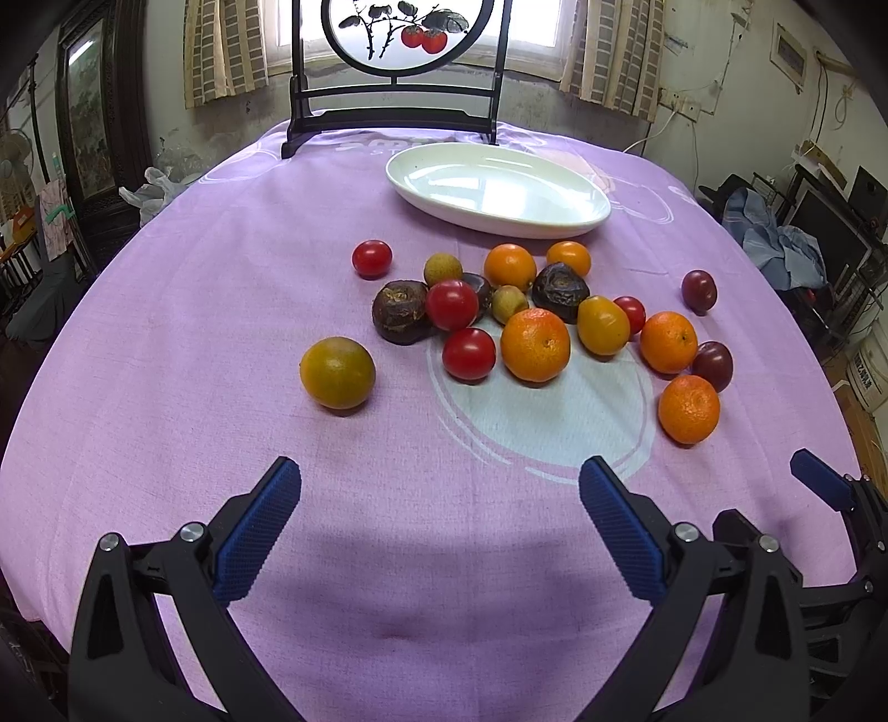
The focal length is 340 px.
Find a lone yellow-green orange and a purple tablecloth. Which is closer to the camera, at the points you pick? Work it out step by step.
Lone yellow-green orange: at (337, 372), depth ≈ 16.2 cm
Purple tablecloth: at (166, 310), depth ≈ 22.0 cm
Comparison: 16.2 < 22.0
Answer: lone yellow-green orange
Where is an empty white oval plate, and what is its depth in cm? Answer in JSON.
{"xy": [499, 191], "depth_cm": 36.3}
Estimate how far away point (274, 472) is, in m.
0.10
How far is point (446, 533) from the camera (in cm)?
14.5
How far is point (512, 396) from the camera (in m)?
0.20
